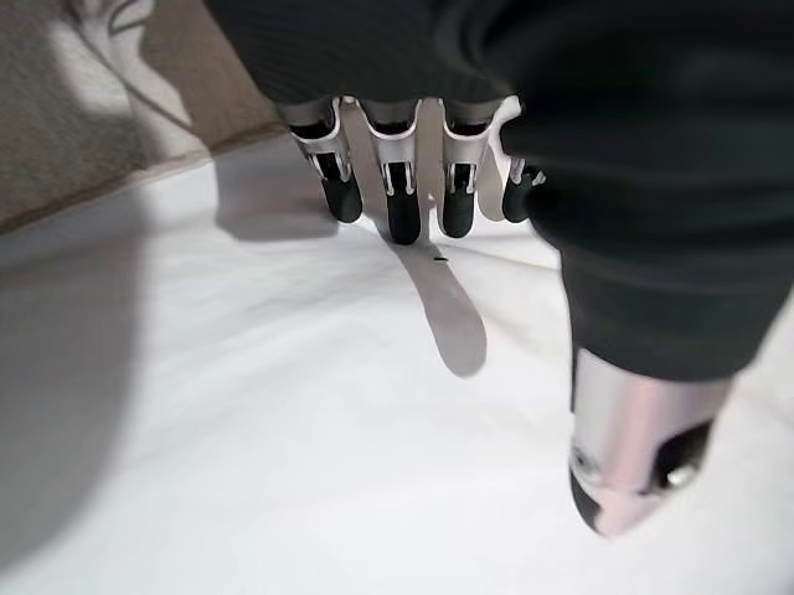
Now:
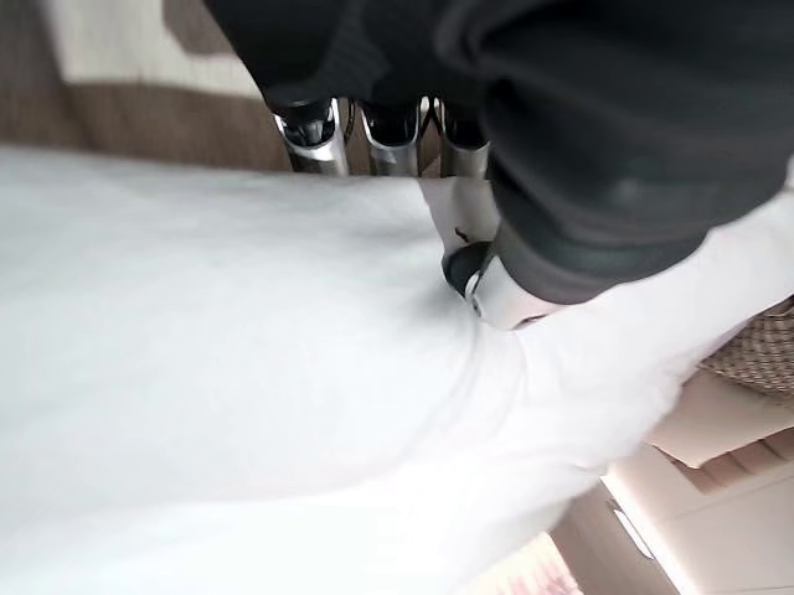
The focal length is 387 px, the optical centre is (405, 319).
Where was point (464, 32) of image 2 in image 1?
on the gripper
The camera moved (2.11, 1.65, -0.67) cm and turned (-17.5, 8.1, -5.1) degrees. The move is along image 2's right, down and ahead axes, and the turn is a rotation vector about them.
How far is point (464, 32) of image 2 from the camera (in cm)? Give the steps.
Same point in image 1: it moves with the camera, so can't triangulate
Depth ≈ 12.2 cm
